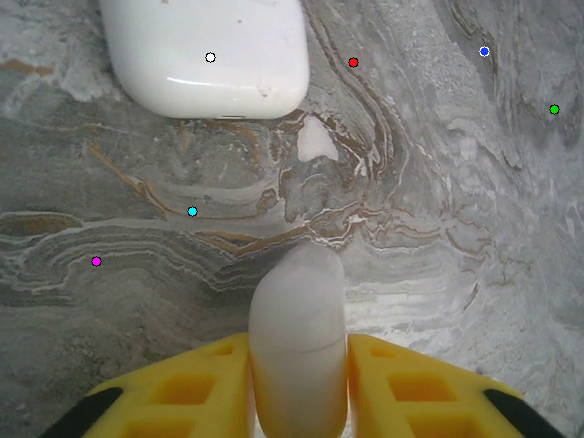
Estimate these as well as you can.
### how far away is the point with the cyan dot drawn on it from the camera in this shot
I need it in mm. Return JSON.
{"answer_mm": 104}

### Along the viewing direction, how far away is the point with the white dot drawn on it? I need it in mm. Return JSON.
{"answer_mm": 89}

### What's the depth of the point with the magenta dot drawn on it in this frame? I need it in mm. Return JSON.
{"answer_mm": 88}

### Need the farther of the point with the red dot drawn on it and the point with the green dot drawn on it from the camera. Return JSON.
{"answer": "point with the green dot drawn on it"}

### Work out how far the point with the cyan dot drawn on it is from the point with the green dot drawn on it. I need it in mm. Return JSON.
{"answer_mm": 399}

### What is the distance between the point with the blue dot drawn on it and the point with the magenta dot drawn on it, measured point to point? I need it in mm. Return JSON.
{"answer_mm": 277}

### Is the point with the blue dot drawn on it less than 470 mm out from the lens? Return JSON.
{"answer": true}

